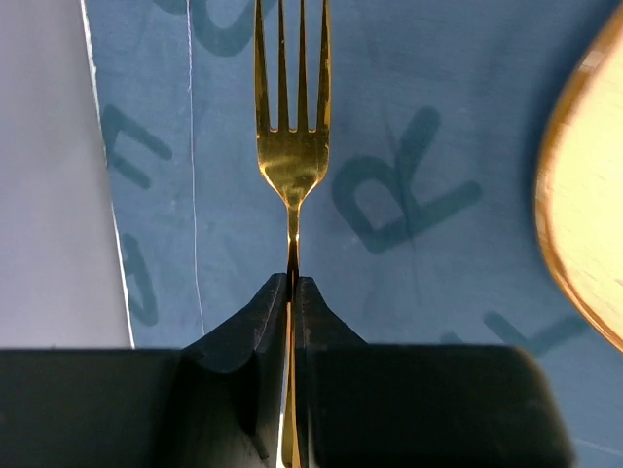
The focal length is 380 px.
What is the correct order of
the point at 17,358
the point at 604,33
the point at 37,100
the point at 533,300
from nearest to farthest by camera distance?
1. the point at 17,358
2. the point at 604,33
3. the point at 533,300
4. the point at 37,100

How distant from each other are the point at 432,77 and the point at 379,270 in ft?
0.285

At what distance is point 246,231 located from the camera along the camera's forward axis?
0.193 m

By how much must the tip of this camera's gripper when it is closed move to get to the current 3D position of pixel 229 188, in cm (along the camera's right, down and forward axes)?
(-3.2, -4.2, 3.5)

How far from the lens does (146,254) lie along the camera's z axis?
0.713ft

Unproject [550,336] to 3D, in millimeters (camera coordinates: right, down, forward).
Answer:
(112, 45, 174)

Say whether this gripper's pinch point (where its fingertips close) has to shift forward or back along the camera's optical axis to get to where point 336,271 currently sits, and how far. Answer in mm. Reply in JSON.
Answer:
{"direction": "forward", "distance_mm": 40}

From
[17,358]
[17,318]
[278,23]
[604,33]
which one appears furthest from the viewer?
[17,318]

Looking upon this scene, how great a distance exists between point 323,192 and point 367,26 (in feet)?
0.223

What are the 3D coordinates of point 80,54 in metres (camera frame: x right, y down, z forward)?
(-0.129, -0.106, 0.214)

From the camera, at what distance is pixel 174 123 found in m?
0.178

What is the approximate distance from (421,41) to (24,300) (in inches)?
10.05

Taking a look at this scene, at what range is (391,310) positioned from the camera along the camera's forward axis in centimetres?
19.0

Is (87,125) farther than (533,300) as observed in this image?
Yes

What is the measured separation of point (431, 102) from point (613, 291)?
102 millimetres

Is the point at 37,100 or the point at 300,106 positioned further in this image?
the point at 37,100

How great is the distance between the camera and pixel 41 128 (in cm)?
20.9

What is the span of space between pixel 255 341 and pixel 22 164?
200 millimetres

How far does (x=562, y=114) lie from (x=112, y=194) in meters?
0.207

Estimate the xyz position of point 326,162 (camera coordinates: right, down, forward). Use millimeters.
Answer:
(6, -26, 127)

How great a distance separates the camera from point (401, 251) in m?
0.175

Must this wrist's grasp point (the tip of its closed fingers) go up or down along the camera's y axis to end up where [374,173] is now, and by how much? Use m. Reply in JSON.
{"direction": "up", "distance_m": 0.046}

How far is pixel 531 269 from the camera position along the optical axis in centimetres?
16.3

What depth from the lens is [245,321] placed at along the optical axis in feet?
0.316

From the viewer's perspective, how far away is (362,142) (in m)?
0.159

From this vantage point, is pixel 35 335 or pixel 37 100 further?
pixel 35 335

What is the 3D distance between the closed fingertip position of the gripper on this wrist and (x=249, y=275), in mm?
60
